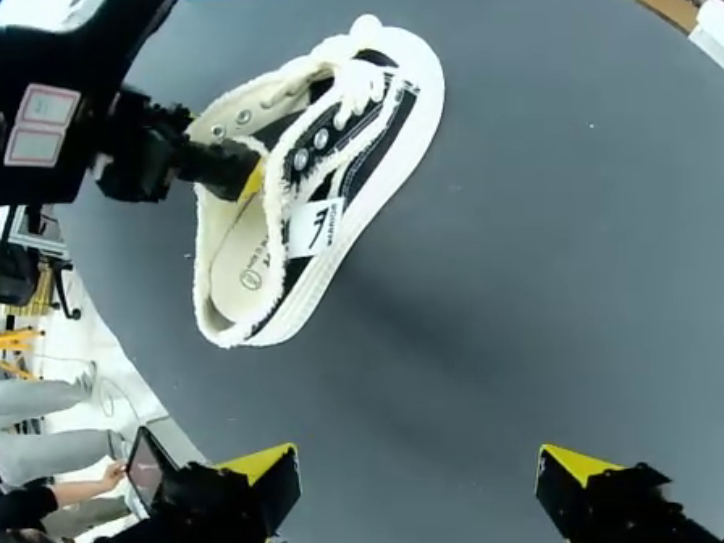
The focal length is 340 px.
<question>Estimate depth: pixel (458, 173). A rough figure will do. Don't use digits.</question>
<answer>Two hundred thirty millimetres.</answer>
<question>Distance, pixel (364, 164) to pixel (259, 471)? A rough figure will do. Don't use digits.</question>
<answer>One hundred seventy-seven millimetres.</answer>
<question>Compute the norm of the vector from pixel (458, 173) to pixel (642, 130). A rough figure will do. Don't use digits.</question>
<answer>One hundred seventy-four millimetres.</answer>
<question>Determine whether pixel (480, 474) or pixel (259, 471) is closer to the camera.</question>
<answer>Pixel (259, 471).</answer>
<question>the depth at pixel (458, 328)? A rough figure will do. Don't use digits.</question>
<answer>Two hundred eleven millimetres.</answer>
